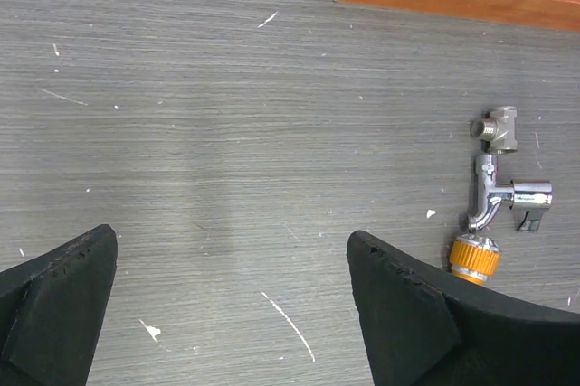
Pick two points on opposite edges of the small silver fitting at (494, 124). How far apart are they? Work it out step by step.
Actual size ≈ 4.3 cm
Endpoints: (494, 109), (494, 153)
Size in pixels = 153 − 109 = 44 px
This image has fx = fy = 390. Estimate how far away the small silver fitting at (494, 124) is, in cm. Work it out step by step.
Depth = focal length × actual size ÷ size in pixels = 390 × 4.3 ÷ 44 = 38.1 cm
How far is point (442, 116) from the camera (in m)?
0.389
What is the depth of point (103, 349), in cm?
31.2
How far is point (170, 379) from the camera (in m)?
0.321
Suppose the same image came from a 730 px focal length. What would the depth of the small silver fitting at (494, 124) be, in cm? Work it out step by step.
Depth = focal length × actual size ÷ size in pixels = 730 × 4.3 ÷ 44 = 71.3 cm
